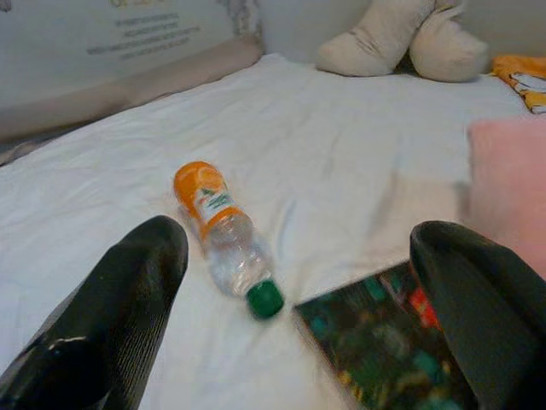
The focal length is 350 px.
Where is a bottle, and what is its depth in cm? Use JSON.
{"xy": [225, 238], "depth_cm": 34.1}
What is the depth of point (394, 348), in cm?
25.8
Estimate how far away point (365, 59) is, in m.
0.97
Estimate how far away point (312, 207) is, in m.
0.44
